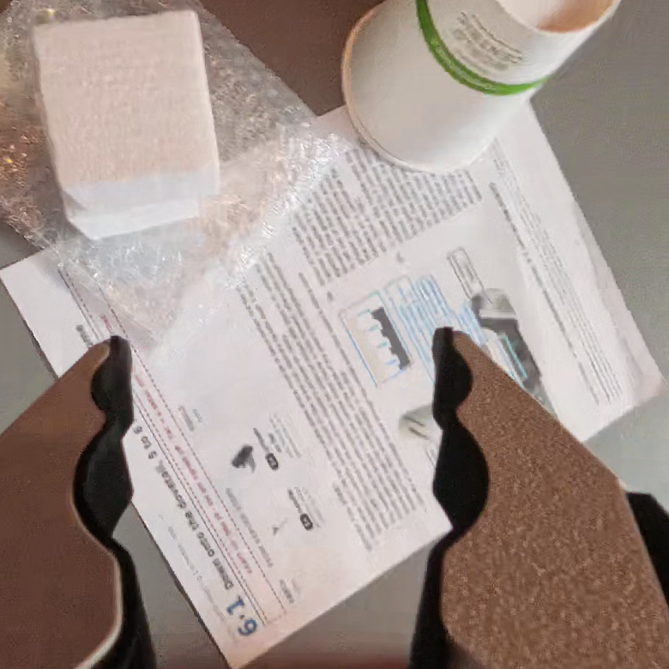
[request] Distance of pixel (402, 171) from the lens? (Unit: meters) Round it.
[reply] 0.36 meters
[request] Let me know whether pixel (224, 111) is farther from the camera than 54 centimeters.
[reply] no
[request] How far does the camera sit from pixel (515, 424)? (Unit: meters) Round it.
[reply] 0.11 meters
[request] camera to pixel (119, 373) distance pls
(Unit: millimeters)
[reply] 122 millimeters
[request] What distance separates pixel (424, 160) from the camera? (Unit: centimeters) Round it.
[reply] 36 centimeters
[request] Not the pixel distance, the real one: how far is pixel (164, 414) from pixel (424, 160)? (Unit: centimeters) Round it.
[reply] 18 centimeters
